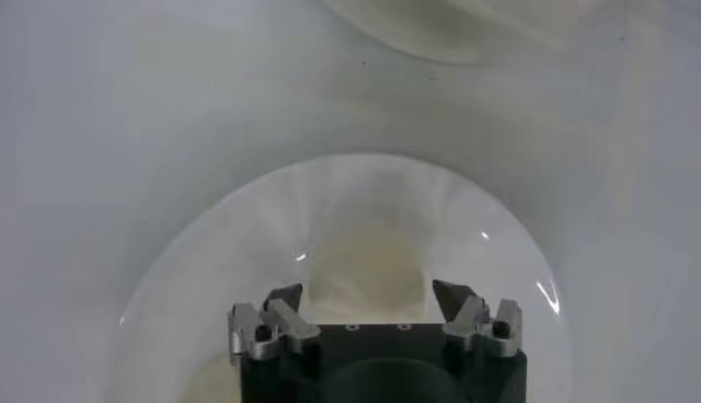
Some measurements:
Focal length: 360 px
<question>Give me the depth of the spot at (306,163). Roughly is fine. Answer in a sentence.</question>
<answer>Relative to the camera, the spot at (306,163) sits at a depth of 215 millimetres.</answer>
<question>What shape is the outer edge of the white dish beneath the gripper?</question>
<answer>Round and curved</answer>
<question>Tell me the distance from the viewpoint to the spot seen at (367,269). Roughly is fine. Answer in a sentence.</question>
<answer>The camera sees the spot seen at (367,269) at a depth of 249 millimetres.</answer>
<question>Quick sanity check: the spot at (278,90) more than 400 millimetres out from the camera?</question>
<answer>Nope</answer>
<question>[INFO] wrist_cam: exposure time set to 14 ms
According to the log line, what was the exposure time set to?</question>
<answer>The exposure time was set to 14 ms.</answer>
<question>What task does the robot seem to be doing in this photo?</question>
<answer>It seems to be reaching toward pale items on a white dish, perhaps to pick one up.</answer>
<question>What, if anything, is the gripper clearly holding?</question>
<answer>Nothing that can be seen</answer>
